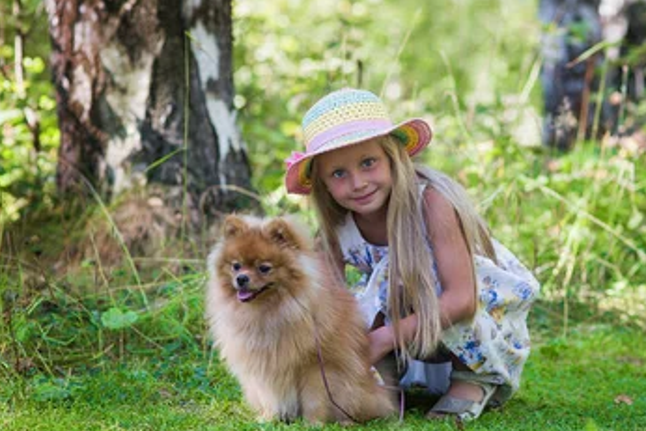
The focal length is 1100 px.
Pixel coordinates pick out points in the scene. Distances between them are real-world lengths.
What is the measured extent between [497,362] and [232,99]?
2527 mm

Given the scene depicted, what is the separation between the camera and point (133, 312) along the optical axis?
4.53 metres

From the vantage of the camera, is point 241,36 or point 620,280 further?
point 241,36

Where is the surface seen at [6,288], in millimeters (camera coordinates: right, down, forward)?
(-1321, 305, 4651)

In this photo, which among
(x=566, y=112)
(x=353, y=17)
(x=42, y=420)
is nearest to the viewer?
(x=42, y=420)

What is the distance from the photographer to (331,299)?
3867 mm

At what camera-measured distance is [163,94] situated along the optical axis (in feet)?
18.6

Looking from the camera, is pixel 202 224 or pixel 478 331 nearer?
pixel 478 331

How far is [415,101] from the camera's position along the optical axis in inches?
290

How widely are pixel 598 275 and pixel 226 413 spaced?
300 cm

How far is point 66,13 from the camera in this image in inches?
223

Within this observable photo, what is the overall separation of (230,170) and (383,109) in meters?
1.97

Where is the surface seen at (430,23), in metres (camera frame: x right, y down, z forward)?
(2.22, -3.97, 22.58)

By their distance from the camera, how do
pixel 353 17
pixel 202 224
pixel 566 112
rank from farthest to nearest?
1. pixel 353 17
2. pixel 566 112
3. pixel 202 224

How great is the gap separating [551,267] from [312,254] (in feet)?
8.69

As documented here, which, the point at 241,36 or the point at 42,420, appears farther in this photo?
the point at 241,36

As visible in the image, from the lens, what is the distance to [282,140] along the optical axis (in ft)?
24.0

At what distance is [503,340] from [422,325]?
1.34 feet

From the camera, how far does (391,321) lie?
3.96 meters

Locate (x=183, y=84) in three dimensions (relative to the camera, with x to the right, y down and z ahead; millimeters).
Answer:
(-723, -681, 5754)

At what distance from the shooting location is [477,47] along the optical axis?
69.1 feet

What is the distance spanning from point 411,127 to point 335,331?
0.82 m

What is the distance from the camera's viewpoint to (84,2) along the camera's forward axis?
5616mm
